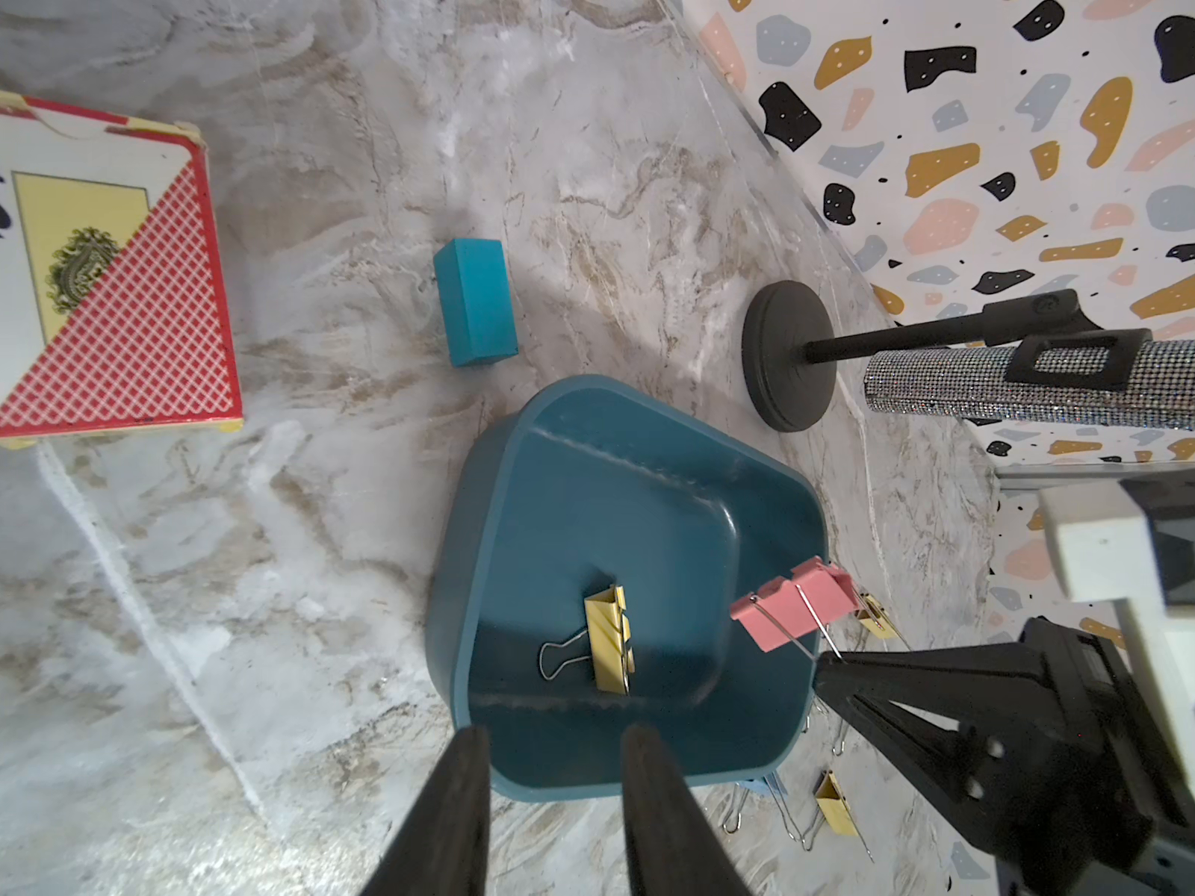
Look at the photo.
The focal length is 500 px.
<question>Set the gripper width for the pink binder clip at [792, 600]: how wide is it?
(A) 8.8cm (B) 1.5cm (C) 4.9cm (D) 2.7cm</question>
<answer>(D) 2.7cm</answer>
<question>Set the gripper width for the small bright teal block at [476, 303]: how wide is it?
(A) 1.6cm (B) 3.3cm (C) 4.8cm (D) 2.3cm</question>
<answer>(B) 3.3cm</answer>
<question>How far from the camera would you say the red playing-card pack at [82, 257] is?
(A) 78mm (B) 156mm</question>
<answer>(B) 156mm</answer>
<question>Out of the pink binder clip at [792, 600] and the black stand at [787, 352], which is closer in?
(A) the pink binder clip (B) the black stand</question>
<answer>(A) the pink binder clip</answer>
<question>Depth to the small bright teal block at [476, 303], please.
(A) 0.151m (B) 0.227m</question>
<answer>(B) 0.227m</answer>
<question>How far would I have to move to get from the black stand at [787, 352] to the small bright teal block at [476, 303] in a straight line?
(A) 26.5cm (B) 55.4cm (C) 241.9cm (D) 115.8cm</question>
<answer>(A) 26.5cm</answer>
